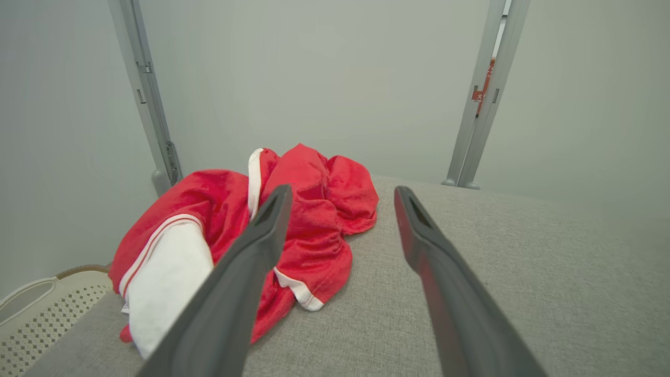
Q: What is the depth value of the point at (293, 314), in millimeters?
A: About 225 mm
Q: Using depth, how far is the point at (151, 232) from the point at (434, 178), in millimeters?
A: About 703 mm
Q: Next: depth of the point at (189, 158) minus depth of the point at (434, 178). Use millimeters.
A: About 211 mm
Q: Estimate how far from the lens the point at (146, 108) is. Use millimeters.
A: About 647 mm
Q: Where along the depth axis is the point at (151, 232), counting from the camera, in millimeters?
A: About 236 mm
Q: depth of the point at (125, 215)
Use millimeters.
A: About 641 mm
